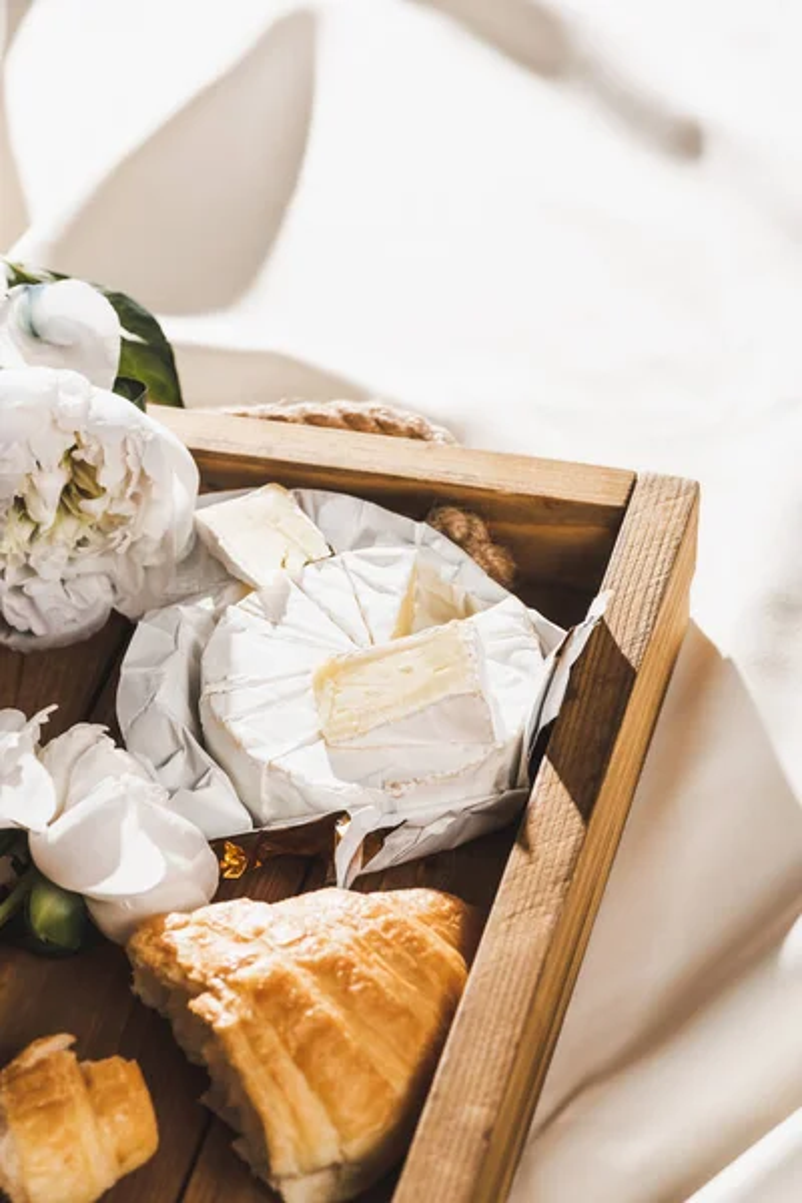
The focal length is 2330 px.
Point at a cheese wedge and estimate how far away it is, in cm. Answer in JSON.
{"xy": [406, 690], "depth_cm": 73.3}
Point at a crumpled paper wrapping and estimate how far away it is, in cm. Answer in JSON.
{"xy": [177, 694], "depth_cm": 76.2}
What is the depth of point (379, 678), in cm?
73.8
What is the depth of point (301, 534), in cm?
79.9
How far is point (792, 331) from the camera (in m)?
0.964
